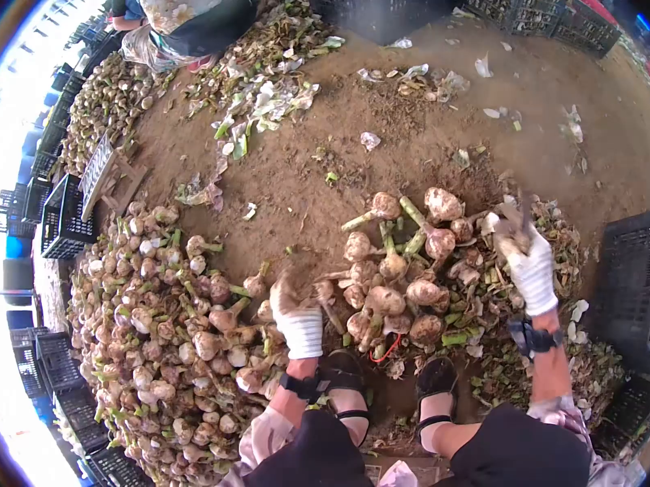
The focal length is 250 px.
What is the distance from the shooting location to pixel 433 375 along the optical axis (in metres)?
0.397

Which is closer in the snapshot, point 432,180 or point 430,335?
point 430,335

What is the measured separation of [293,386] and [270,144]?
1.652ft

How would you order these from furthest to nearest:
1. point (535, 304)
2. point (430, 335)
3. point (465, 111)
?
point (465, 111), point (430, 335), point (535, 304)

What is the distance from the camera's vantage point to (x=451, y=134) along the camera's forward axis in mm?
430

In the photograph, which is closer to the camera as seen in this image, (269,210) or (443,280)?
(443,280)

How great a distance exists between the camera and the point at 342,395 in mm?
423

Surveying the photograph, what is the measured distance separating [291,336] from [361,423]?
0.228 meters

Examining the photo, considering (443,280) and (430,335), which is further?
(443,280)

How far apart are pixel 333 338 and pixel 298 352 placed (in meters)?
0.163

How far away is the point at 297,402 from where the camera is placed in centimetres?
29.5

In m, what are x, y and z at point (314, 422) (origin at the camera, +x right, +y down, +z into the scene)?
(-0.016, 0.215, 0.243)

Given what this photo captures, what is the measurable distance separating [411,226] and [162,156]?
30.58 inches

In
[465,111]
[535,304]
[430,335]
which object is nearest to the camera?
[535,304]

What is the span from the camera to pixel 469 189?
0.427 metres

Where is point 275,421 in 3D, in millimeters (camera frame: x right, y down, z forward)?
(-72, 243, 275)

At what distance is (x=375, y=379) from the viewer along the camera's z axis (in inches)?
17.67

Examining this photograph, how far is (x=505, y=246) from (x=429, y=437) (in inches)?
14.46

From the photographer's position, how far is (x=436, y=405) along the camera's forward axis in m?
0.372

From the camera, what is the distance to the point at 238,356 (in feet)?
1.523

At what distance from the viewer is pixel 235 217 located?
569mm

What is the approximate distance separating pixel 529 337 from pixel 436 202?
271 mm

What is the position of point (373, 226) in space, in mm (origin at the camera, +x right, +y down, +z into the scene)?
(94, -34, 473)
